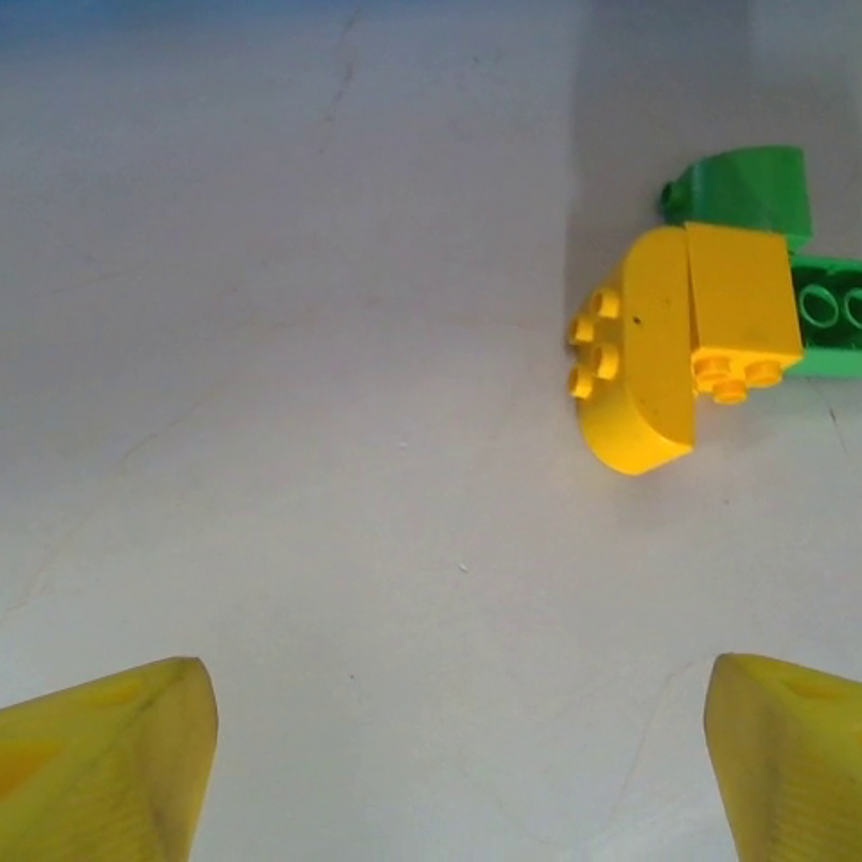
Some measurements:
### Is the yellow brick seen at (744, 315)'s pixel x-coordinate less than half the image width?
No.

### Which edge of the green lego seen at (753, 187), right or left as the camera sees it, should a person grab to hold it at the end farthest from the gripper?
Right.

